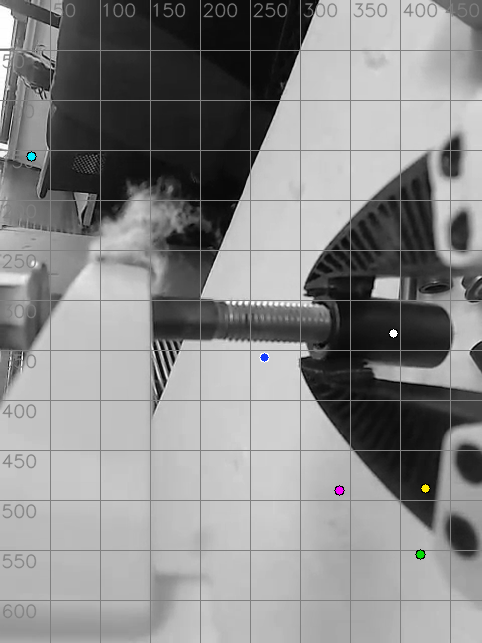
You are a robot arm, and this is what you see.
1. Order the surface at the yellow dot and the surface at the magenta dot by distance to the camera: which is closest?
The surface at the yellow dot
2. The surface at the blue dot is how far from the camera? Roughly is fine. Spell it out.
Forty-one centimetres
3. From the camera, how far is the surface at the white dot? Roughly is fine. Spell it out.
Twelve centimetres
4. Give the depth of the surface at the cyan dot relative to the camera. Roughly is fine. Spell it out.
Two hundred two centimetres
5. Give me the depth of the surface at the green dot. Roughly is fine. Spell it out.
Twenty-five centimetres
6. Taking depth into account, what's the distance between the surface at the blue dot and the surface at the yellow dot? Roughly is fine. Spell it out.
Thirty-three centimetres
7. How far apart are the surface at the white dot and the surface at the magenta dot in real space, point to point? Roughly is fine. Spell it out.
Twenty-two centimetres
